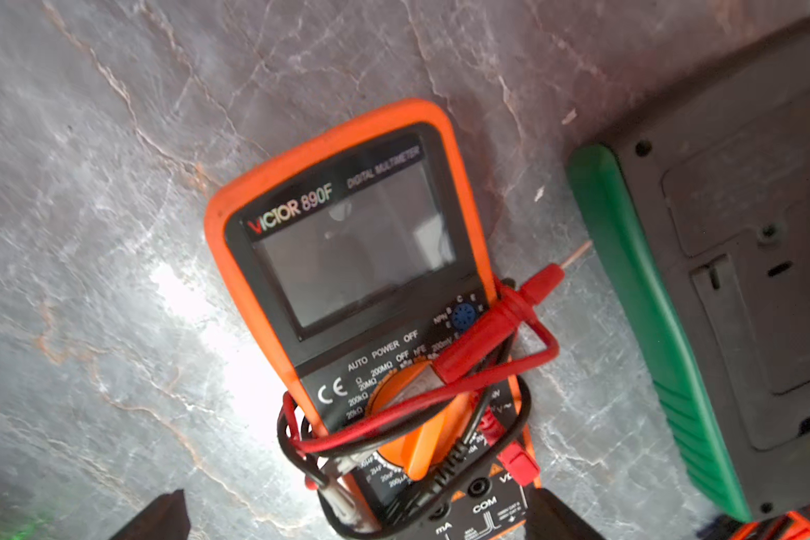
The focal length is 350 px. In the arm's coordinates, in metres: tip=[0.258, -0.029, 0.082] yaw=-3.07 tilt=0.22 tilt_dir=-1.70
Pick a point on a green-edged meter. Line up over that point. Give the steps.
Green-edged meter: pixel (749, 271)
Where the gripper would land: (350, 441)
Error right in the image ≈ 0.142 m
Error up in the image ≈ 0.053 m
Image right, in the arm's axes = (cos(yaw), sin(yaw)) = (cos(-3.07), sin(-3.07)) = (-0.997, -0.072)
Image up, in the arm's axes = (-sin(yaw), cos(yaw)) = (0.072, -0.997)
Move = error right · image right + error up · image up = 0.142 · (-0.997, -0.072) + 0.053 · (0.072, -0.997) = (-0.138, -0.063) m
Goal = tip + move = (0.258, -0.029) + (-0.138, -0.063) = (0.120, -0.092) m
Distance to move = √((-0.138)² + (-0.063)²) = 0.152 m
Already lined up (within 0.02 m)? 0.152 ≥ 0.02, so no
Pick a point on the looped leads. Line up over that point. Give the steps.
Looped leads: pixel (425, 401)
Where the gripper would land: (350, 441)
Error right in the image ≈ 0.024 m
Error up in the image ≈ 0.016 m
Image right, in the arm's axes = (cos(yaw), sin(yaw)) = (cos(-3.07), sin(-3.07)) = (-0.997, -0.072)
Image up, in the arm's axes = (-sin(yaw), cos(yaw)) = (0.072, -0.997)
Move = error right · image right + error up · image up = 0.024 · (-0.997, -0.072) + 0.016 · (0.072, -0.997) = (-0.023, -0.018) m
Goal = tip + move = (0.258, -0.029) + (-0.023, -0.018) = (0.235, -0.047) m
Distance to move = √((-0.023)² + (-0.018)²) = 0.029 m
Already lined up (within 0.02 m)? 0.029 ≥ 0.02, so no
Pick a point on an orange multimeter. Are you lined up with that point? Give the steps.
Orange multimeter: pixel (343, 260)
Where the gripper would land: (350, 441)
Error right in the image ≈ -0.002 m
Error up in the image ≈ 0.058 m
Image right, in the arm's axes = (cos(yaw), sin(yaw)) = (cos(-3.07), sin(-3.07)) = (-0.997, -0.072)
Image up, in the arm's axes = (-sin(yaw), cos(yaw)) = (0.072, -0.997)
Move = error right · image right + error up · image up = -0.002 · (-0.997, -0.072) + 0.058 · (0.072, -0.997) = (0.006, -0.058) m
Goal = tip + move = (0.258, -0.029) + (0.006, -0.058) = (0.264, -0.087) m
Distance to move = √(0.006² + (-0.058)²) = 0.058 m
Lined up (within 0.02 m)? 0.058 ≥ 0.02, so no
